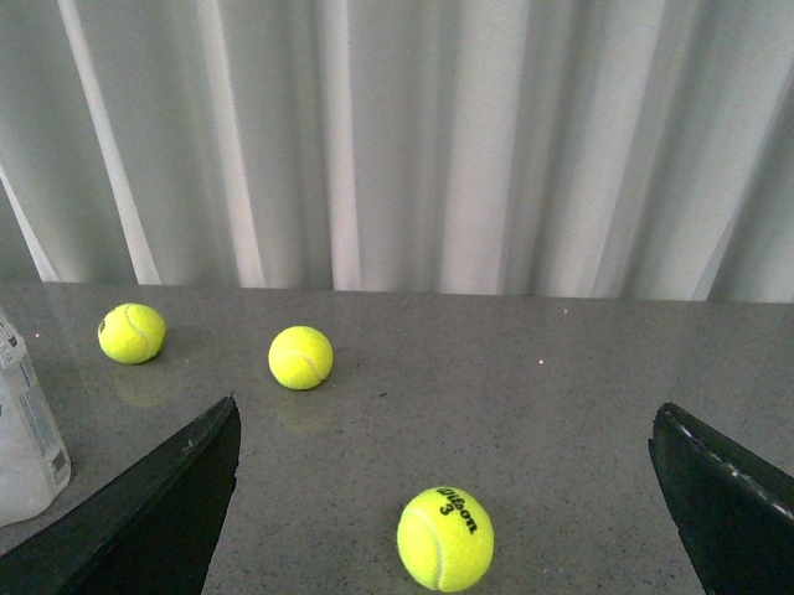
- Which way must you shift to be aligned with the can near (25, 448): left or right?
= left
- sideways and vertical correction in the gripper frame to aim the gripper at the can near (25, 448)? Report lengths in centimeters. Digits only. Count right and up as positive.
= -29.0, -21.1
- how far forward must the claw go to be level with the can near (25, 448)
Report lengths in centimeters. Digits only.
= 18.9
